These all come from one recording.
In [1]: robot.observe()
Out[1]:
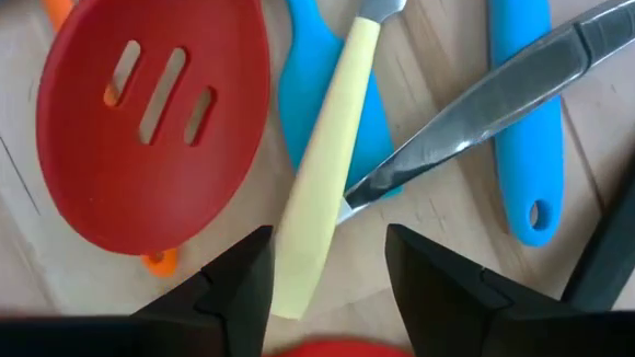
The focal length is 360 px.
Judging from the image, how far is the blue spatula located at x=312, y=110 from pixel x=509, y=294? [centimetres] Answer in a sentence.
The segment joining the blue spatula located at x=312, y=110 and pixel x=509, y=294 has a length of 9.8 cm.

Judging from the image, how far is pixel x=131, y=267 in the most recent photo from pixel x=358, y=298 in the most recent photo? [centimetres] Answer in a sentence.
Pixel x=131, y=267 in the most recent photo and pixel x=358, y=298 in the most recent photo are 10.5 cm apart.

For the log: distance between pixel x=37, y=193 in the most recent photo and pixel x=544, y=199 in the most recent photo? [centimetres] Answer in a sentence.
The distance of pixel x=37, y=193 in the most recent photo from pixel x=544, y=199 in the most recent photo is about 21.6 cm.

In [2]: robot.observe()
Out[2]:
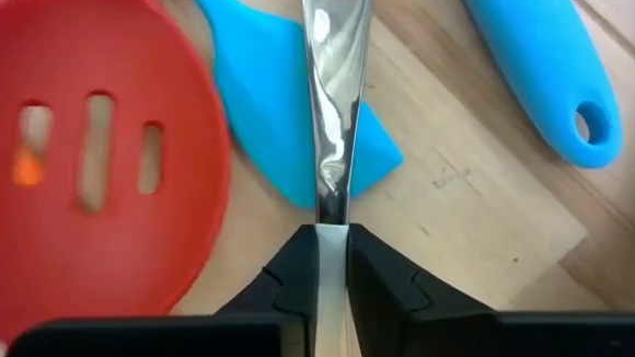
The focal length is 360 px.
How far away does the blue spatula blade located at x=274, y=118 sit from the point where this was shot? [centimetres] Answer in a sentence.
Relative to the camera, the blue spatula blade located at x=274, y=118 sits at a depth of 11.7 cm.

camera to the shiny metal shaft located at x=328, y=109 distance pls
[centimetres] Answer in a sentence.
The camera depth at the shiny metal shaft located at x=328, y=109 is 11.1 cm.

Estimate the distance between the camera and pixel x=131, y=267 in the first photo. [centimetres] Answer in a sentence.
From the lens, pixel x=131, y=267 in the first photo is about 16.1 cm away.

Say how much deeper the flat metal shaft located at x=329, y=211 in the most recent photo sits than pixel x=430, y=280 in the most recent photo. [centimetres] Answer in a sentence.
Depth-wise, the flat metal shaft located at x=329, y=211 in the most recent photo exceeds pixel x=430, y=280 in the most recent photo by 4.0 cm.

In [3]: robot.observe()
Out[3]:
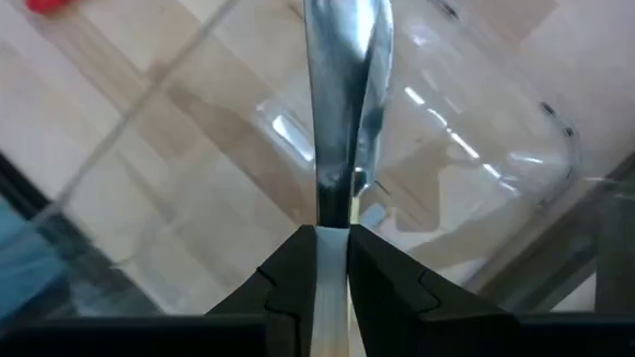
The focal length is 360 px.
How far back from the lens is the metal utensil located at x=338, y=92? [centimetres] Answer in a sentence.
From where the picture was taken, the metal utensil located at x=338, y=92 is about 11.3 cm away.

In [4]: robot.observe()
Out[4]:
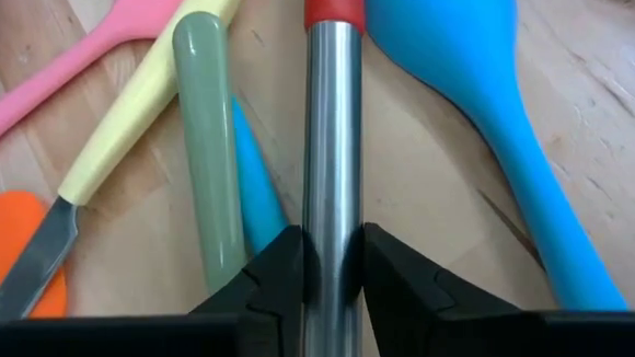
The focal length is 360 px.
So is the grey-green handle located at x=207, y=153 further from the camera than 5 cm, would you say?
yep

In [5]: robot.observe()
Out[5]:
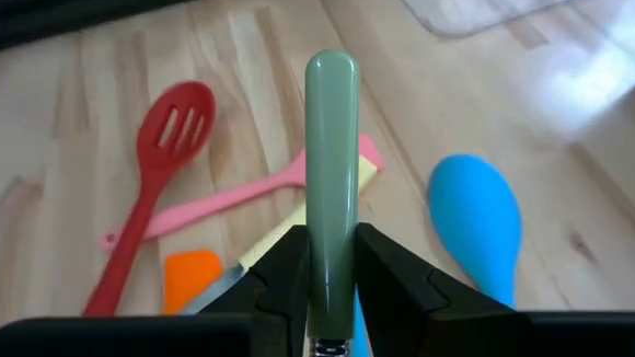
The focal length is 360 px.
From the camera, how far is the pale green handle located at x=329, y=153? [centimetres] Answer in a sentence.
Looking through the camera, the pale green handle located at x=329, y=153 is about 9.9 cm away.

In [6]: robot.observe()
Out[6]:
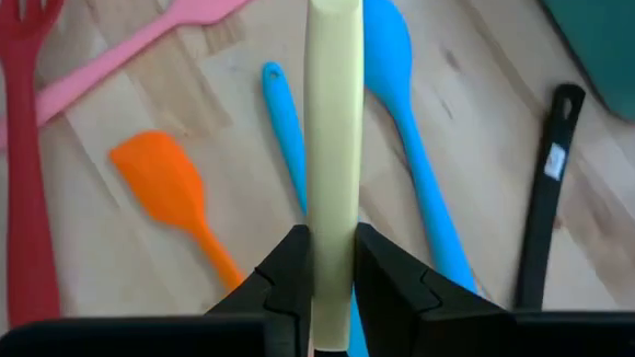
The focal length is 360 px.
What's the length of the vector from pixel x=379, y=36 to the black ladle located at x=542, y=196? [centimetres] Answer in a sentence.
The distance separating pixel x=379, y=36 and the black ladle located at x=542, y=196 is roughly 17.5 cm.

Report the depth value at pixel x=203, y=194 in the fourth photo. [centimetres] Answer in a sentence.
Pixel x=203, y=194 in the fourth photo has a depth from the camera of 11.4 cm.

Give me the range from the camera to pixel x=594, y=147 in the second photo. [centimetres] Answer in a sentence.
The distance between the lens and pixel x=594, y=147 in the second photo is 10.7 cm.

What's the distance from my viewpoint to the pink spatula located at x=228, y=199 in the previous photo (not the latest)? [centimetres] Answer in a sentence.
The pink spatula located at x=228, y=199 in the previous photo (not the latest) is at a depth of 25.5 cm.

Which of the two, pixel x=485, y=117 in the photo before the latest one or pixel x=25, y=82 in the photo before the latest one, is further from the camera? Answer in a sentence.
Comparing pixel x=485, y=117 in the photo before the latest one with pixel x=25, y=82 in the photo before the latest one, the object at greater depth is pixel x=25, y=82 in the photo before the latest one.

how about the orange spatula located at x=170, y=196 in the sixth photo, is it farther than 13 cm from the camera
yep

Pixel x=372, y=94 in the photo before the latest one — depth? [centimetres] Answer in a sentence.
As far as I can tell, pixel x=372, y=94 in the photo before the latest one is 30.3 cm from the camera.

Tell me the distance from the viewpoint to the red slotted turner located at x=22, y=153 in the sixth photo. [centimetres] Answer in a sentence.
Relative to the camera, the red slotted turner located at x=22, y=153 in the sixth photo sits at a depth of 19.2 cm.

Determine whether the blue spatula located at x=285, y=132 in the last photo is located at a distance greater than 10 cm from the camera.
yep

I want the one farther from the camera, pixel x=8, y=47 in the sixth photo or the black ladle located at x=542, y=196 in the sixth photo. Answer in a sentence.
Of pixel x=8, y=47 in the sixth photo and the black ladle located at x=542, y=196 in the sixth photo, the more remote from the camera is the black ladle located at x=542, y=196 in the sixth photo.

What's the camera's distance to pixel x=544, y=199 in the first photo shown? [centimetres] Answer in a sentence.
The camera's distance to pixel x=544, y=199 in the first photo shown comes out to 14.0 cm.

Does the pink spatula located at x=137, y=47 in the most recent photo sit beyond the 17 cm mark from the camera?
yep

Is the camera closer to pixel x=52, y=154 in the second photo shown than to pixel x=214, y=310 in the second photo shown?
yep

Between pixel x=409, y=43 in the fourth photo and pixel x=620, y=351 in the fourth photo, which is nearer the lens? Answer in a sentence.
Between pixel x=620, y=351 in the fourth photo and pixel x=409, y=43 in the fourth photo, the one closer to the camera is pixel x=620, y=351 in the fourth photo.

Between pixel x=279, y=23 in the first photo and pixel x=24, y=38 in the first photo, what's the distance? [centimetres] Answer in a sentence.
Between pixel x=279, y=23 in the first photo and pixel x=24, y=38 in the first photo, the distance is 11.1 cm.

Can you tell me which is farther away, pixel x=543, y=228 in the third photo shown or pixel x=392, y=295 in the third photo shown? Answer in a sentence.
When pixel x=543, y=228 in the third photo shown and pixel x=392, y=295 in the third photo shown are compared by camera distance, the farther is pixel x=543, y=228 in the third photo shown.

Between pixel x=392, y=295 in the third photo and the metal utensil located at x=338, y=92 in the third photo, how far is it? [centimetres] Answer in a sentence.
From the metal utensil located at x=338, y=92 in the third photo to pixel x=392, y=295 in the third photo it is 6.6 cm.

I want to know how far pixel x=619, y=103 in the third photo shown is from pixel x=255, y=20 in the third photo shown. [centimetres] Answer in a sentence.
The distance from pixel x=619, y=103 in the third photo shown to pixel x=255, y=20 in the third photo shown is 20.8 cm.

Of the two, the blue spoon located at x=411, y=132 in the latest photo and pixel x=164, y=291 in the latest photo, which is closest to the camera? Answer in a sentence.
From the camera's viewpoint, the closer of the blue spoon located at x=411, y=132 in the latest photo and pixel x=164, y=291 in the latest photo is pixel x=164, y=291 in the latest photo.

